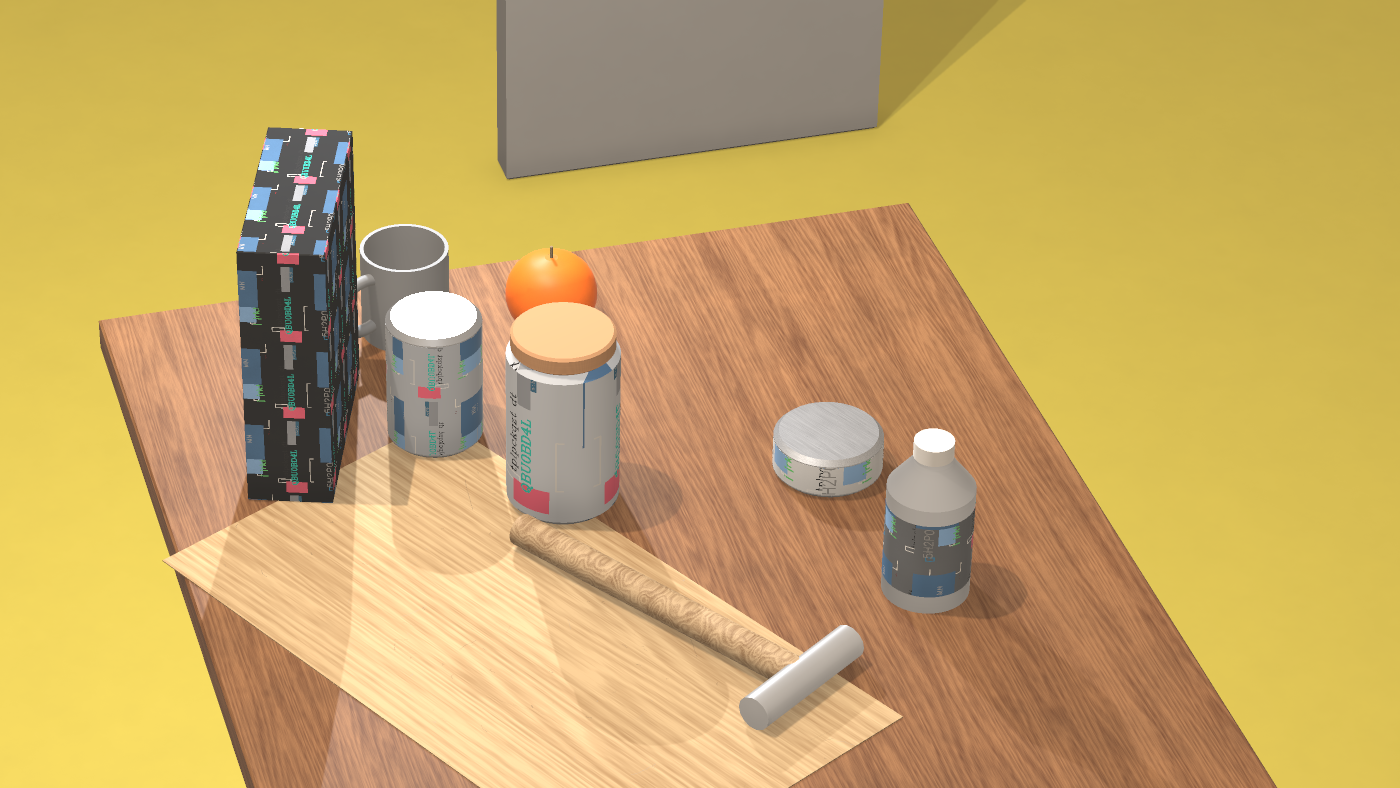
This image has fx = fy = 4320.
[request] How far away from the viewer does the hammer seen at (x=700, y=623) sit, in feet? Tell me briefly.
[reply] Somewhere near 10.2 ft.
[request] How far away does the jar seen at (x=563, y=413) sit from the point where this was shot, in feet? Answer in a sentence.
[reply] It's about 10.5 ft away.
[request] Depth order question: does the surface at (x=212, y=115) come after the can seen at (x=828, y=449) going away from the camera?
[reply] Yes.
[request] Need depth of the surface at (x=690, y=614) from the camera. Report lengths in feet. Tell me briefly.
[reply] Around 10.3 ft.
[request] Give me the depth of the surface at (x=426, y=383). Report lengths in feet. Tell me briefly.
[reply] Roughly 10.7 ft.
[request] Find the distance between the surface at (x=921, y=490) and the camera. Report lengths in feet. Tell me briefly.
[reply] Around 10.2 ft.
[request] Is the surface at (x=202, y=558) out past 20 ft from the camera?
[reply] No.
